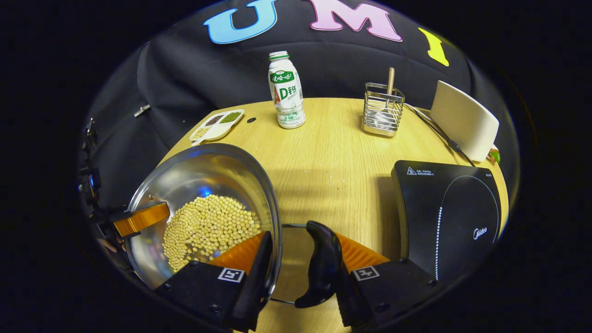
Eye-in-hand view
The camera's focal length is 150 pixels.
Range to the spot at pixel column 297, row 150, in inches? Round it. About 11 in.
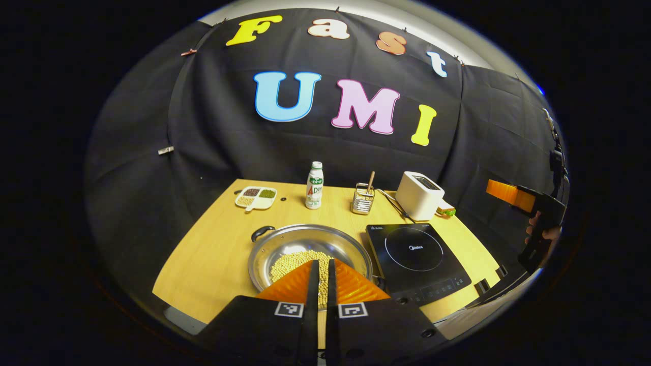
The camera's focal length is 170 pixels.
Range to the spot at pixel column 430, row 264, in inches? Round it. About 13 in.
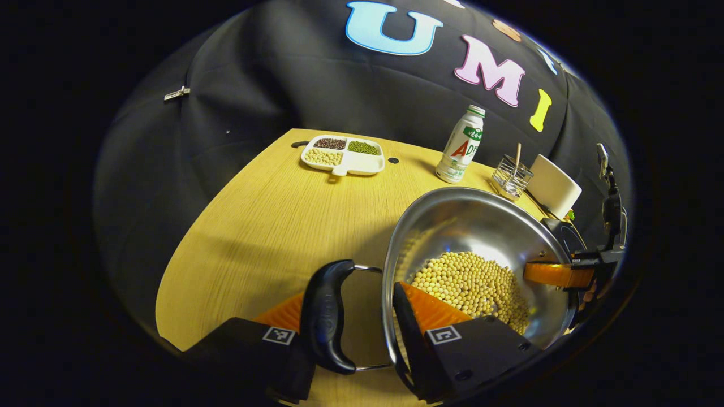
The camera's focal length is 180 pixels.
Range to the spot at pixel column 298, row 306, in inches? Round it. About 4 in.
